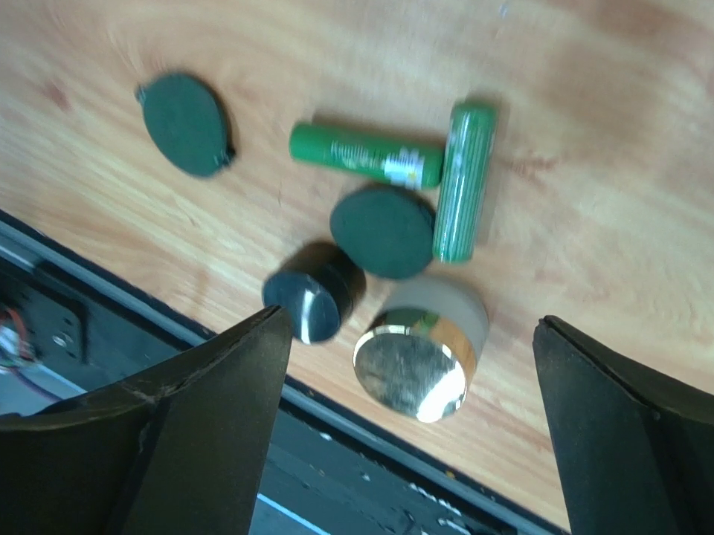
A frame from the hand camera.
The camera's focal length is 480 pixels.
To nest the dark green oval compact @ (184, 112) onto the shiny-lidded jar, which horizontal direction must the dark green oval compact move as the camera sees it: right or left?
[A] left
[B] right
Answer: [B] right
Were the dark green oval compact moved across to the gripper's other side, would it appear left of the gripper in the image?
[A] yes
[B] no
Answer: [B] no
